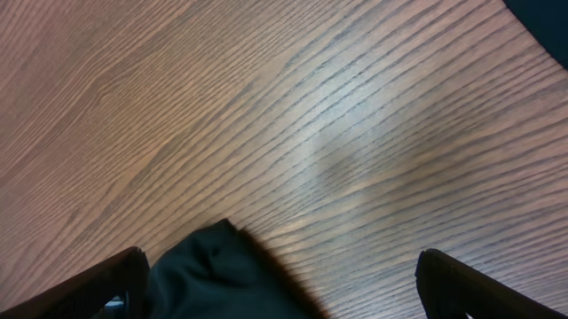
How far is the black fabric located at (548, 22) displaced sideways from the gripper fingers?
16.7 cm right.
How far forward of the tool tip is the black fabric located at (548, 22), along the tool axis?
Close to 12.8 cm.
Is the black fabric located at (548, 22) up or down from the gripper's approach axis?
Move up.
